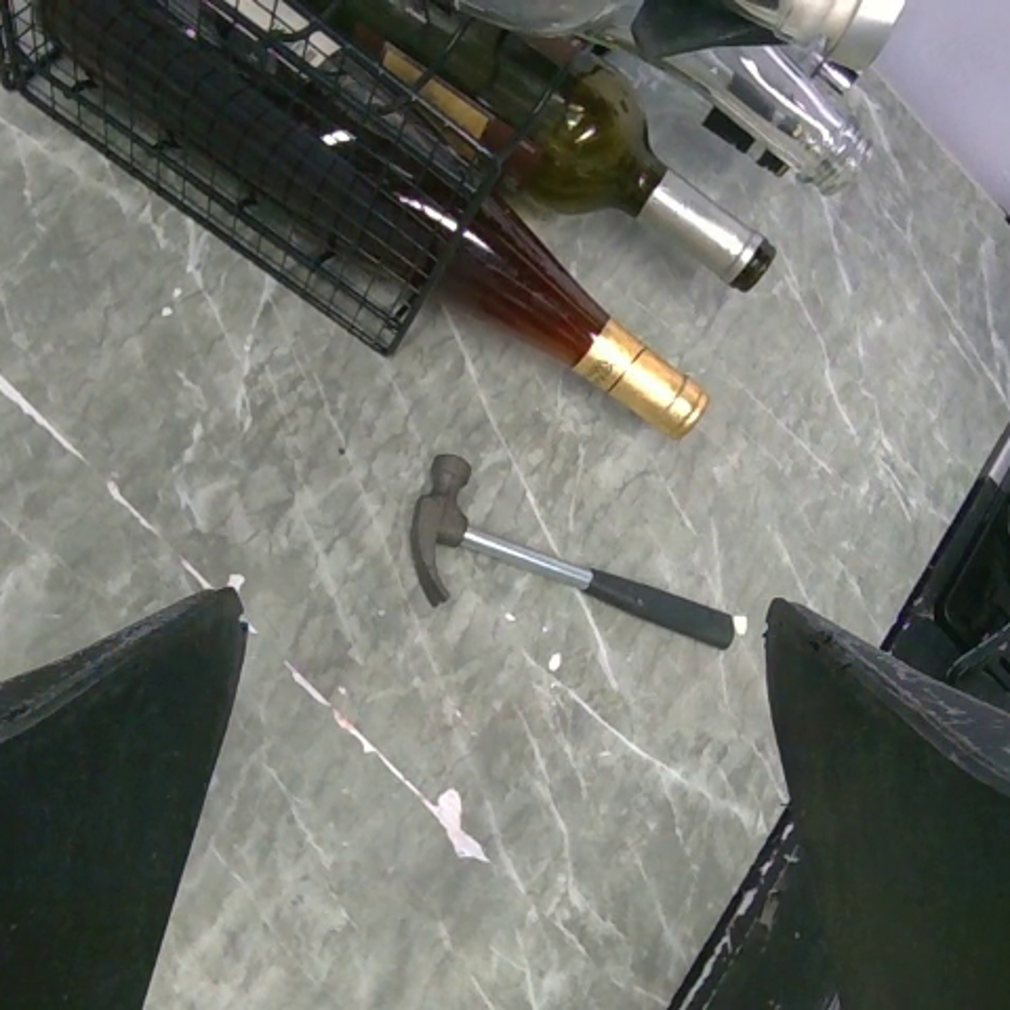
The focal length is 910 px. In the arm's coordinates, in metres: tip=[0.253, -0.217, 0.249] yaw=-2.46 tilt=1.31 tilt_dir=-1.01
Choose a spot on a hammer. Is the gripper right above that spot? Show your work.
Hammer: at (438, 520)
Where the gripper would land: (280, 772)
Offset right in the image ≈ 0.052 m
Offset up in the image ≈ 0.105 m
Image right, in the arm's axes = (cos(yaw), sin(yaw)) = (cos(-2.46), sin(-2.46)) = (-0.777, -0.630)
Image up, in the arm's axes = (-sin(yaw), cos(yaw)) = (0.630, -0.777)
Move = offset right × image right + offset up × image up = 0.052 × (-0.777, -0.630) + 0.105 × (0.630, -0.777) = (0.026, -0.114) m
New position = tip + move = (0.253, -0.217) + (0.026, -0.114) = (0.279, -0.331) m
Distance to move = √(0.026² + (-0.114)²) = 0.117 m
Lined up (within 0.02 m)? 0.117 ≥ 0.02, so no
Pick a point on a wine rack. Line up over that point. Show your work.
Wine rack: at (301, 226)
Where the gripper would land: (280, 772)
Offset right in the image ≈ -0.023 m, after correcting for the viewing angle (in raw pixels, the point is right of the landing spot)
Offset up in the image ≈ 0.224 m
Image right, in the arm's axes = (cos(yaw), sin(yaw)) = (cos(-2.46), sin(-2.46)) = (-0.777, -0.630)
Image up, in the arm's axes = (-sin(yaw), cos(yaw)) = (0.630, -0.777)
Move = offset right × image right + offset up × image up = -0.023 × (-0.777, -0.630) + 0.224 × (0.630, -0.777) = (0.159, -0.160) m
New position = tip + move = (0.253, -0.217) + (0.159, -0.160) = (0.412, -0.377) m
Distance to move = √(0.159² + (-0.160)²) = 0.226 m
Already lined up (within 0.02 m)? 0.226 ≥ 0.02, so no
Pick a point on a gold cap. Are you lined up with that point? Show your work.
Gold cap: at (617, 367)
Where the gripper would land: (280, 772)
Offset right in the image ≈ 0.121 m
Offset up in the image ≈ 0.179 m
Image right, in the arm's axes = (cos(yaw), sin(yaw)) = (cos(-2.46), sin(-2.46)) = (-0.777, -0.630)
Image up, in the arm's axes = (-sin(yaw), cos(yaw)) = (0.630, -0.777)
Move = offset right × image right + offset up × image up = 0.121 × (-0.777, -0.630) + 0.179 × (0.630, -0.777) = (0.019, -0.215) m
New position = tip + move = (0.253, -0.217) + (0.019, -0.215) = (0.272, -0.432) m
Distance to move = √(0.019² + (-0.215)²) = 0.216 m
Lined up (within 0.02 m)? 0.216 ≥ 0.02, so no
